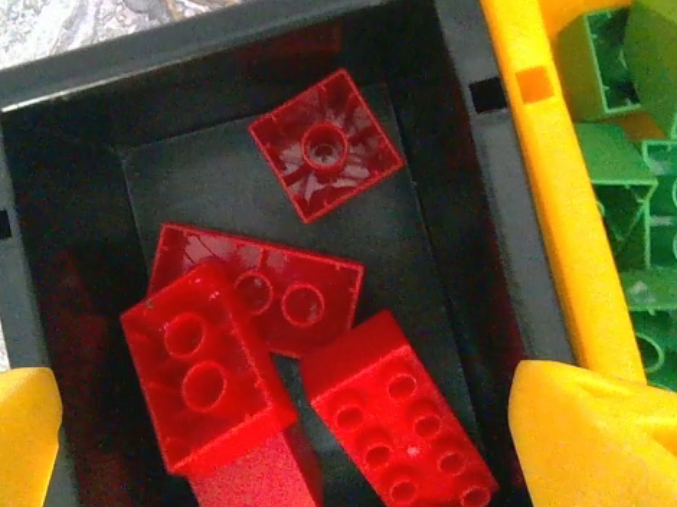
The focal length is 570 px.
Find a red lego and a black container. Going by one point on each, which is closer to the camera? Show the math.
Red lego: at (370, 388), depth ≈ 15.4 cm
Black container: at (101, 143), depth ≈ 18.5 cm
Comparison: 15.4 < 18.5
Answer: red lego
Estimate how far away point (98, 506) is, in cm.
13.0
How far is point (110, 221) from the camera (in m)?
0.18
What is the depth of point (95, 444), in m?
0.14
